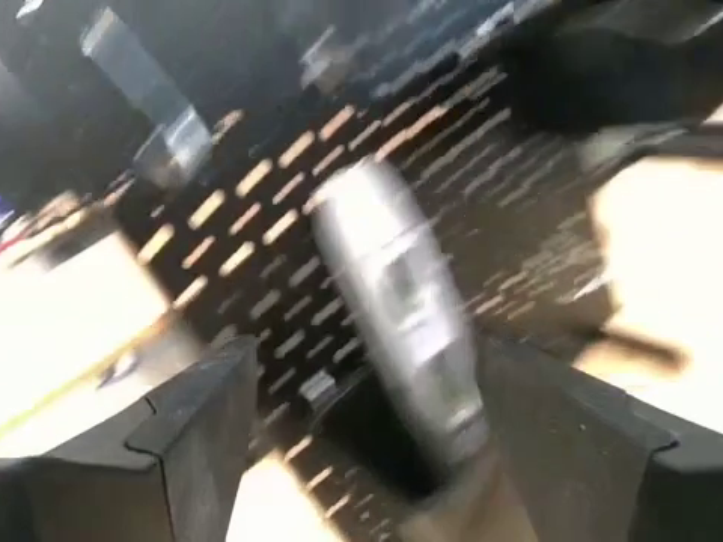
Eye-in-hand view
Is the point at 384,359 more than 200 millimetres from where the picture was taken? Yes
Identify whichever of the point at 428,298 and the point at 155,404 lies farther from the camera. The point at 428,298
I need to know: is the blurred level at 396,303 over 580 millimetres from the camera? No
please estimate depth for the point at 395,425 Around 252 millimetres
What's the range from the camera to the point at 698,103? Around 199 millimetres
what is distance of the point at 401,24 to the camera Around 245 millimetres
